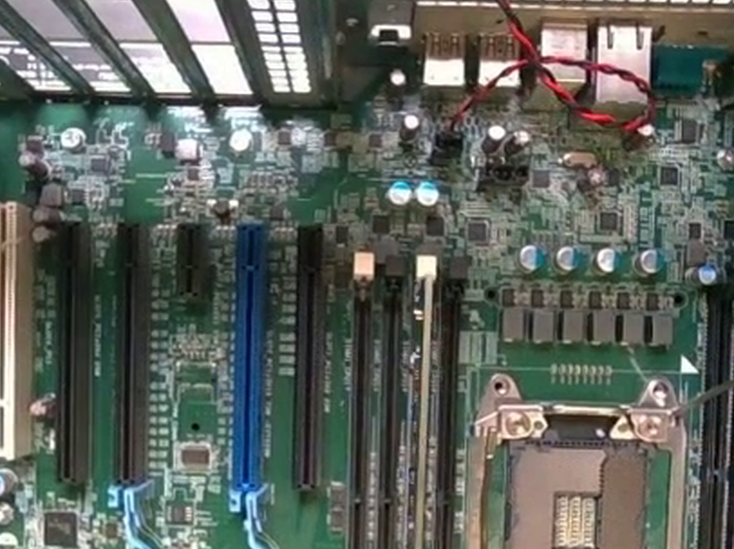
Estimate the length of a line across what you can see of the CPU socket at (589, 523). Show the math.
Actual size ≈ 7.7 cm
Endpoints: (467, 519), (682, 527)
Size in pixels = √((682 − 467)² + (527 − 519)²) = 215 px
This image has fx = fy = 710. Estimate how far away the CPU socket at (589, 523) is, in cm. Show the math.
Depth = focal length × actual size ÷ size in pixels = 710 × 7.7 ÷ 215 = 25.4 cm
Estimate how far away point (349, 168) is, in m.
0.249
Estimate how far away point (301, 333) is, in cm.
24.6
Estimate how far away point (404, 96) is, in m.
0.248
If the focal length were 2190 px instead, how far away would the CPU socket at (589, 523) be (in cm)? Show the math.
Depth = focal length × actual size ÷ size in pixels = 2190 × 7.7 ÷ 215 = 78.4 cm
